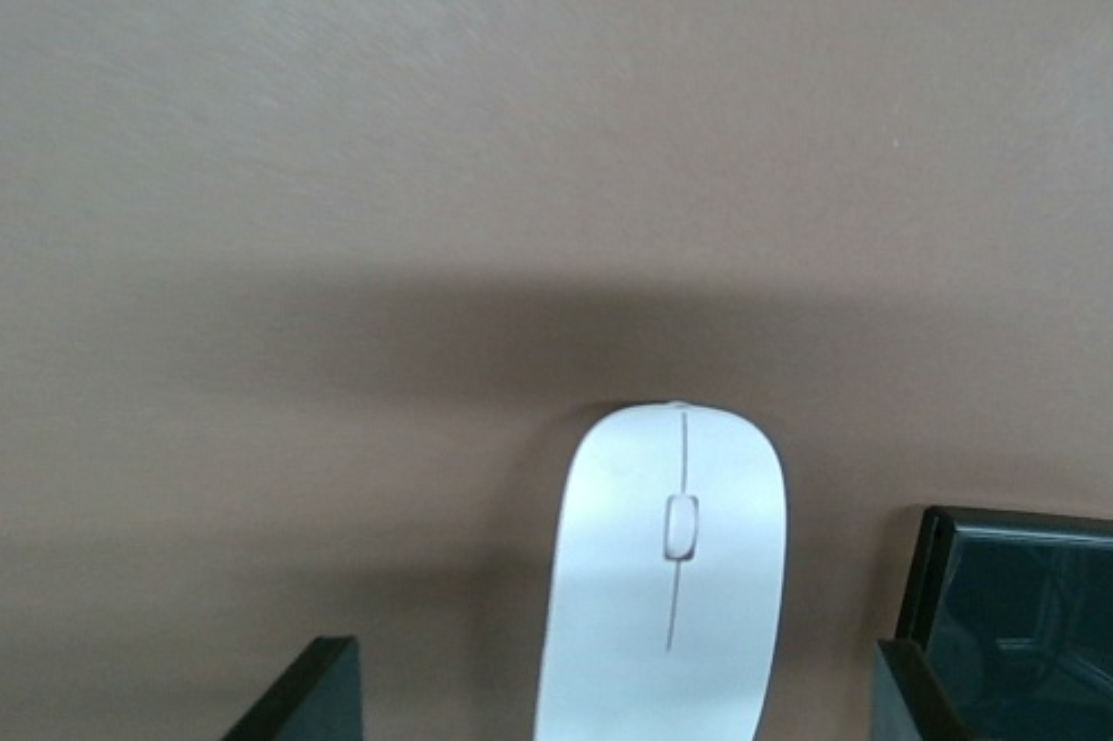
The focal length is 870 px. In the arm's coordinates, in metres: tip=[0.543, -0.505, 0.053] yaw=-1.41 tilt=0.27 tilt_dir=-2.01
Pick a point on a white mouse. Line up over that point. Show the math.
White mouse: pixel (666, 636)
Spot straight below the gripper: (588, 559)
Offset right in the picture ~ 0.018 m
Offset up in the picture ~ -0.022 m
Picture right, in the arm's axes = (cos(yaw), sin(yaw)) = (cos(-1.41), sin(-1.41)) = (0.160, -0.987)
Picture up, in the arm's axes = (-sin(yaw), cos(yaw)) = (0.987, 0.160)
Move = offset right * picture right + offset up * picture up = 0.018 * (0.160, -0.987) + (-0.022) * (0.987, 0.160) = (-0.019, -0.021) m
Target = tip + move = (0.543, -0.505) + (-0.019, -0.021) = (0.524, -0.526) m
Length of the move = sqrt((-0.019)**2 + (-0.021)**2) = 0.028 m
Lined up before moving (within 0.02 m)? 0.028 >= 0.02, so no
